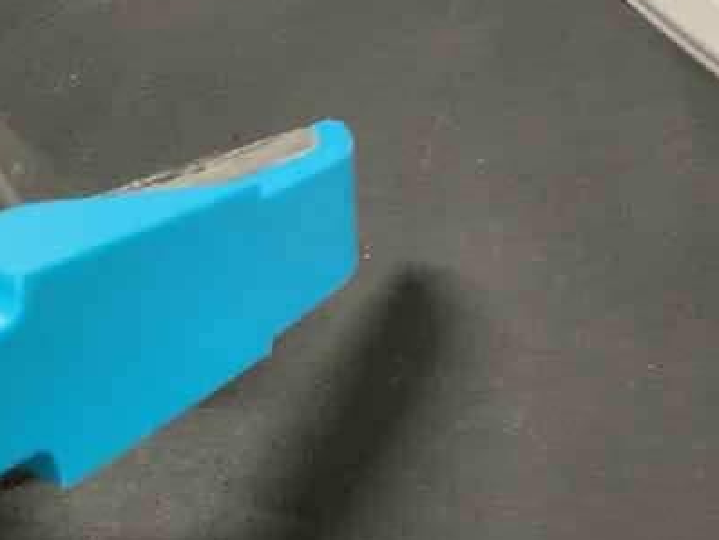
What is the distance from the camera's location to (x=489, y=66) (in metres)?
0.274

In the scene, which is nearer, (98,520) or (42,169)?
(98,520)

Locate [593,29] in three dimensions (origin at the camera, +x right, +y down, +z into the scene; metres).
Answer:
(0.084, -0.086, 0.284)

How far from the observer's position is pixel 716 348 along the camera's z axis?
0.621 ft

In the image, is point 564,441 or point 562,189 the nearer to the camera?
point 564,441

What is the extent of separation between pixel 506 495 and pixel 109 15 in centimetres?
24.4

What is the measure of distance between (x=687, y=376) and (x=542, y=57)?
0.443 feet

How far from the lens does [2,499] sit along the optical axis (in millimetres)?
179

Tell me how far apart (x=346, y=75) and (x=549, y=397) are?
0.474 feet

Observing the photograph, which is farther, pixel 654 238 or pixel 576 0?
pixel 576 0

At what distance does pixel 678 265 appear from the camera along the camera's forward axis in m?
0.208

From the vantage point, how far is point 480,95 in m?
0.264

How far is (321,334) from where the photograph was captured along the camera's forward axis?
203 mm

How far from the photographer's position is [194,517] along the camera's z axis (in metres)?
0.172

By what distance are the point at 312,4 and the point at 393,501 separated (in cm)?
20.9

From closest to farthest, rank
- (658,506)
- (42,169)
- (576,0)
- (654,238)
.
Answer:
(658,506) → (654,238) → (42,169) → (576,0)

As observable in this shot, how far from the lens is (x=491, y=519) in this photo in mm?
166

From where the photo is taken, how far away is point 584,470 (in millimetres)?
171

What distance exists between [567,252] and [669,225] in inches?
1.20

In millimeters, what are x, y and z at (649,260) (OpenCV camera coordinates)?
(78, -3, 210)

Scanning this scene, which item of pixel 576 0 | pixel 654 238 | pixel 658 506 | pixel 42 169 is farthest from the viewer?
pixel 576 0

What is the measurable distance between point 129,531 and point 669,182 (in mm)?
172

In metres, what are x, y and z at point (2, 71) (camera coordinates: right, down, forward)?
(-0.128, -0.071, 0.294)
